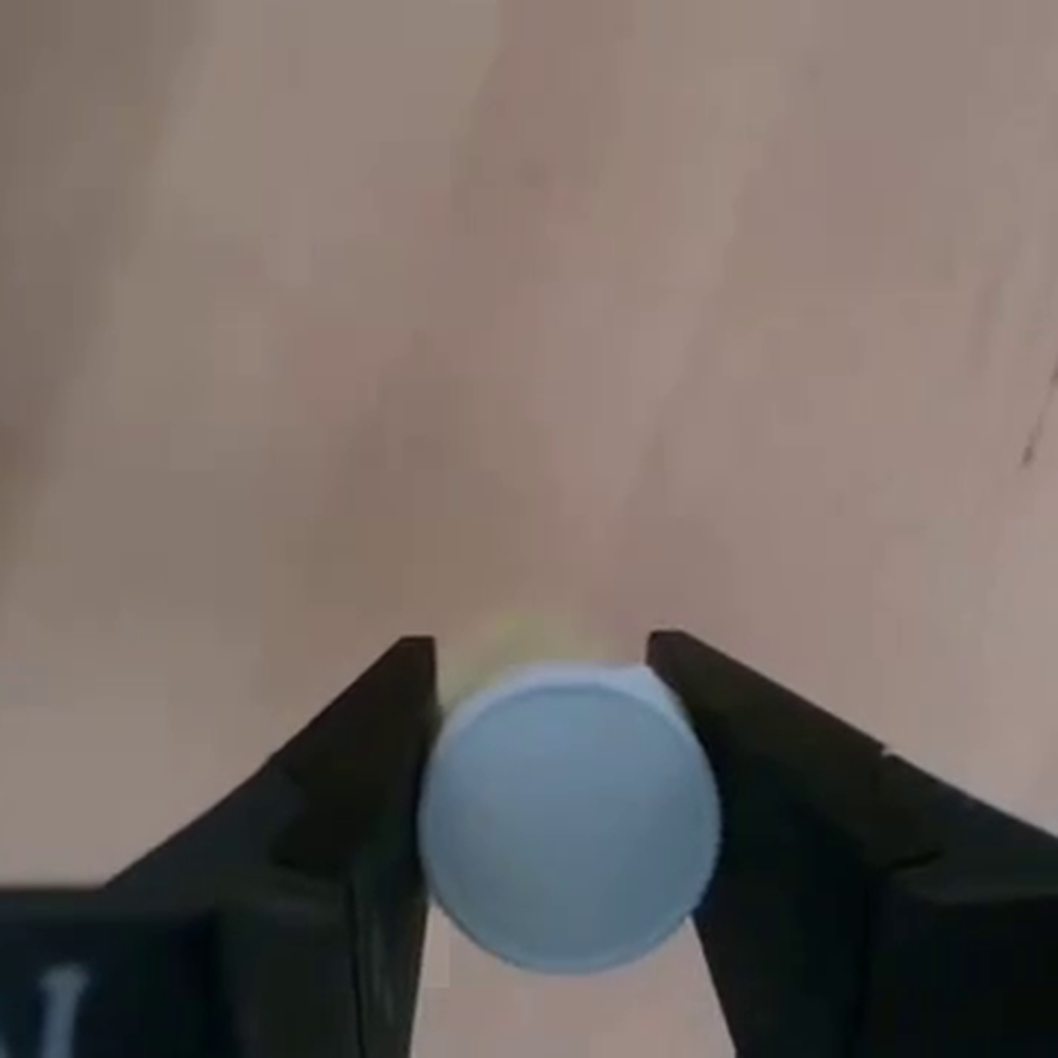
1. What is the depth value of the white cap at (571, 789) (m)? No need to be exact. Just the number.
0.08
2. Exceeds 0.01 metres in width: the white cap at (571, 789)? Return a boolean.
True
